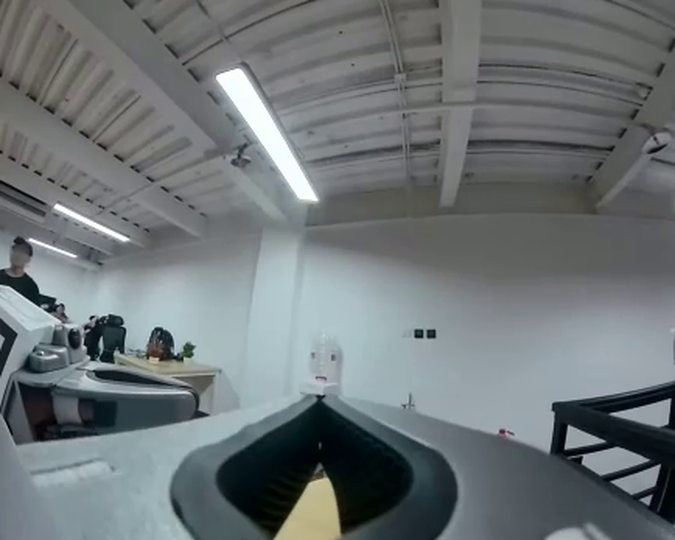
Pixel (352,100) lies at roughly 1.61 m from the camera.
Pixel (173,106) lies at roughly 1.21 m from the camera.
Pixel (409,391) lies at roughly 2.00 m from the camera.
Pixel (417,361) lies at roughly 2.07 m from the camera.
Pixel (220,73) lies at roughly 0.88 m from the camera.
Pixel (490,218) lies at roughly 2.26 m from the camera.
